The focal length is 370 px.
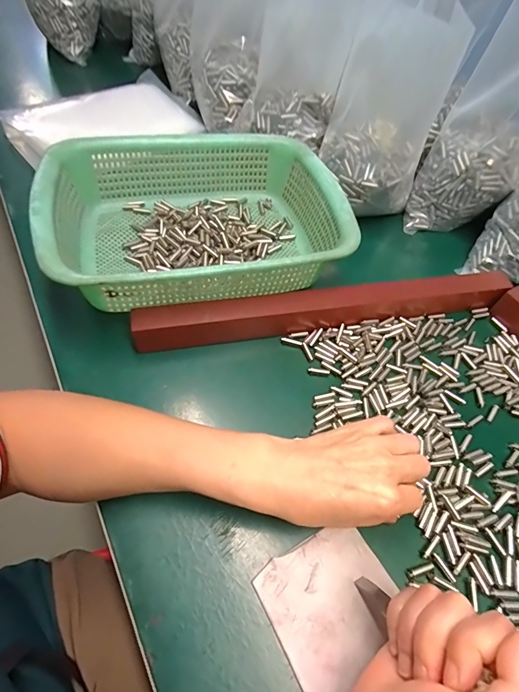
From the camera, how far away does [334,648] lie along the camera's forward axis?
0.781ft

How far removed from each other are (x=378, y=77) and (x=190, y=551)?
0.48 metres

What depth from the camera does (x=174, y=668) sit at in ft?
0.74

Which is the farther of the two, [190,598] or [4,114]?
[4,114]

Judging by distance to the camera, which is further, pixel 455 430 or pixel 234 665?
pixel 455 430

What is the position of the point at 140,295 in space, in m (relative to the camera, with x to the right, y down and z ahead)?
(-0.107, -0.045, 0.327)

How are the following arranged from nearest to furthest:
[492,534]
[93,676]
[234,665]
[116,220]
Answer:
[234,665] → [492,534] → [93,676] → [116,220]

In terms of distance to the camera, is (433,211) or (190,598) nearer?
(190,598)

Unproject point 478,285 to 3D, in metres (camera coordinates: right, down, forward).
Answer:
(0.238, -0.065, 0.396)

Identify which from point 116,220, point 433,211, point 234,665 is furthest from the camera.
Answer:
point 433,211

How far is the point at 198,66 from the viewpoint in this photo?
20.10 inches

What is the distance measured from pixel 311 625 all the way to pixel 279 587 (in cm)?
3.0

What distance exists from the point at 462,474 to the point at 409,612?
143mm

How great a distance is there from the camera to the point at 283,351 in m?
0.36

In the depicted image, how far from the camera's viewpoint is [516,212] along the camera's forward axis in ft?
1.34

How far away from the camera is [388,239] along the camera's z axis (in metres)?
0.53

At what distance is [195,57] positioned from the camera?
50.7cm

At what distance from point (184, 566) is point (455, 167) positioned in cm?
49.5

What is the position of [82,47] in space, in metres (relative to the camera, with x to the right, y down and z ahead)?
(-0.308, -0.520, 0.637)

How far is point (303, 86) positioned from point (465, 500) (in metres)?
0.52

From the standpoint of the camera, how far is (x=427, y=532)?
282 mm

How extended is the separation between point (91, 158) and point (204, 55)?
0.814ft

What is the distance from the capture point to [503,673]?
0.16m
